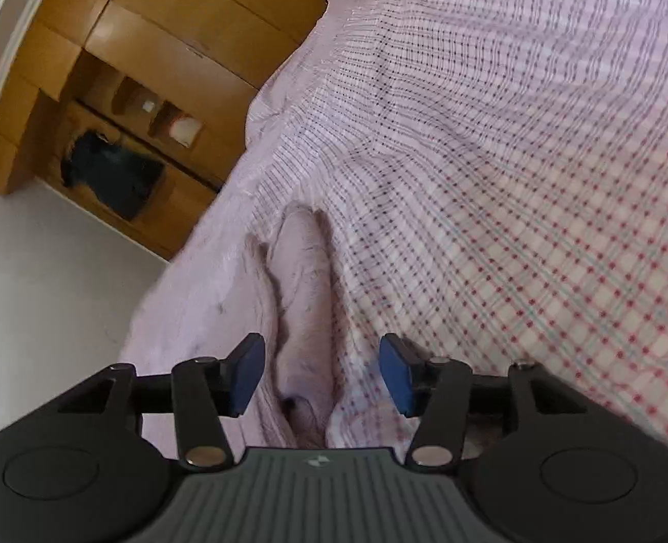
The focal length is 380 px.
- Between the surface at (546,386) and the surface at (59,178), which is at greater depth? Answer in JSON.
- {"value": "surface at (59,178)"}
- What's the distance from my viewpoint to the surface at (41,133) (cm)? Answer in JSON.
- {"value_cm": 256.9}
- Please report the distance between the lens and the surface at (146,179). Answer in cm. Answer in JSON.
- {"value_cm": 294.4}
- What's the depth of the surface at (523,25) in this frame (cm)? Answer in JSON.
- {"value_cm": 16.1}
- Tell me which of the surface at (555,23) and the surface at (346,181) is more distant from the lens. Answer in JSON.
- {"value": "surface at (346,181)"}
